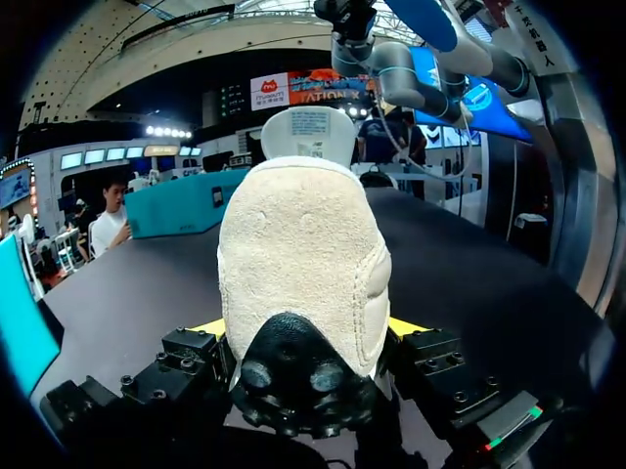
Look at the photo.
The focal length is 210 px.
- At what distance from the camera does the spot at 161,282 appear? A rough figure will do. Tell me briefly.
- The spot at 161,282 is at a depth of 229mm.
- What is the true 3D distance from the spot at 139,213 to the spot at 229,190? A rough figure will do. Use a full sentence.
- The distance separating the spot at 139,213 and the spot at 229,190 is roughly 294mm.
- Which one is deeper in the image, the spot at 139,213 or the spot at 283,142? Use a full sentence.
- Measured from the camera, the farther of the spot at 283,142 and the spot at 139,213 is the spot at 139,213.
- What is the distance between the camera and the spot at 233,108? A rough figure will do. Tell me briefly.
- The spot at 233,108 sits 5242mm from the camera.
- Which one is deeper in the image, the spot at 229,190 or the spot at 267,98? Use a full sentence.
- Ranking the spot at 267,98 and the spot at 229,190 by depth, the farther comes out as the spot at 267,98.
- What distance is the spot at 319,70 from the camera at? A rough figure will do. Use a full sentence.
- The z-distance from the camera to the spot at 319,70 is 4763mm.
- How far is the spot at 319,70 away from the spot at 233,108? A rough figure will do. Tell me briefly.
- Straight-line distance, the spot at 319,70 to the spot at 233,108: 2931mm.
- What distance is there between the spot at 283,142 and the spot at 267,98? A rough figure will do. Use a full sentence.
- Measured point to point, the spot at 283,142 and the spot at 267,98 are 6714mm apart.
